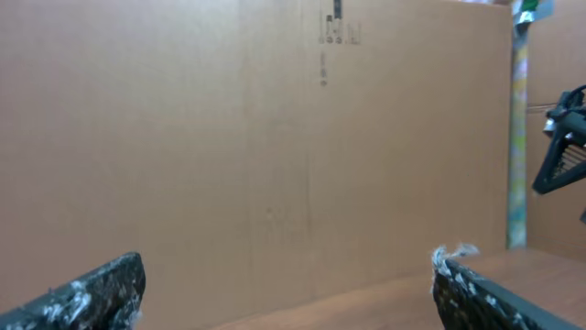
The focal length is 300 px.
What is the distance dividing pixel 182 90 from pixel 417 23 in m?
0.627

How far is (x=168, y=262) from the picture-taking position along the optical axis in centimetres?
59.9

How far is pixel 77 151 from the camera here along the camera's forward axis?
0.540 m

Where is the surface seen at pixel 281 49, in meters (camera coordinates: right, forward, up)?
(-0.027, 0.664, 0.258)

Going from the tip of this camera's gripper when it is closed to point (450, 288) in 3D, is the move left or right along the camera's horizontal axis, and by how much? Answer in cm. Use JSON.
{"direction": "right", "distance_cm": 4.6}

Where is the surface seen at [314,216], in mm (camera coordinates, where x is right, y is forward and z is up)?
(49, 709, -122)

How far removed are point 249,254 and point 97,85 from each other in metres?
0.448

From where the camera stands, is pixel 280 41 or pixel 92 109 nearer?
pixel 92 109

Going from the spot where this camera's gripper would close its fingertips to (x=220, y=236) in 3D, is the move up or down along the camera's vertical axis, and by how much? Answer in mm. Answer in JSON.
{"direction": "down", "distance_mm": 116}

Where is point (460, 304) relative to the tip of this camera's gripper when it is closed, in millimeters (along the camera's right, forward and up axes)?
(47, -14, -5)

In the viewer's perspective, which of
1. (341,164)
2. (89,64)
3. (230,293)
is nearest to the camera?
(89,64)

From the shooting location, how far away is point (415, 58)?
0.791 m

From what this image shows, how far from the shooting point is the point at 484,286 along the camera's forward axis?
0.073 meters

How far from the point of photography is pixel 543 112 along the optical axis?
0.867 meters

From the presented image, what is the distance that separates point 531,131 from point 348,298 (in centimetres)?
75.7

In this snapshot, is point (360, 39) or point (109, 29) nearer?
point (109, 29)

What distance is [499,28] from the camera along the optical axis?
0.891 meters

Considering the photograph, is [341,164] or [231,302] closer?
[231,302]

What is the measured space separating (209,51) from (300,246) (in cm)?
47.2

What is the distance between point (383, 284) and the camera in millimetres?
757

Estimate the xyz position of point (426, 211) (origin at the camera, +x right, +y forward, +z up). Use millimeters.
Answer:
(369, 825, -127)

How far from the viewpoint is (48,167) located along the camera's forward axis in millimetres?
526

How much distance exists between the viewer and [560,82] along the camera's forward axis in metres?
0.821

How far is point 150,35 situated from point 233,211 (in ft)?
1.272

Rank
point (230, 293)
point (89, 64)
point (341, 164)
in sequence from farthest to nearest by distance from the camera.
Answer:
point (341, 164), point (230, 293), point (89, 64)

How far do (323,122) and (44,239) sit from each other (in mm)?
596

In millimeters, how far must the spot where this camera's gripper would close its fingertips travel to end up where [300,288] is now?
656
